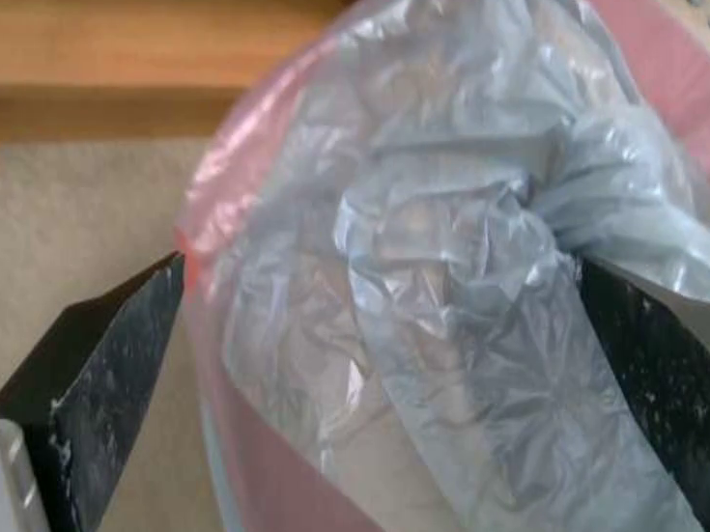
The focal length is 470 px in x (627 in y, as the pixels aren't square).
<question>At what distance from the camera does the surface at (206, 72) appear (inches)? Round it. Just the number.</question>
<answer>16</answer>
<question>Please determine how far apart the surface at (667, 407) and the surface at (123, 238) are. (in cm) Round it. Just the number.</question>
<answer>40</answer>
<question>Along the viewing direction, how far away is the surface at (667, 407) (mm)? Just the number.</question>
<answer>94</answer>
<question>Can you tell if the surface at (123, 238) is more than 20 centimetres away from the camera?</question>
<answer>Yes.</answer>
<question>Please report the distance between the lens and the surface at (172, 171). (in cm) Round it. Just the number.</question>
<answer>43</answer>
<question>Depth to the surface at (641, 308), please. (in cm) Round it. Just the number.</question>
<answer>10</answer>
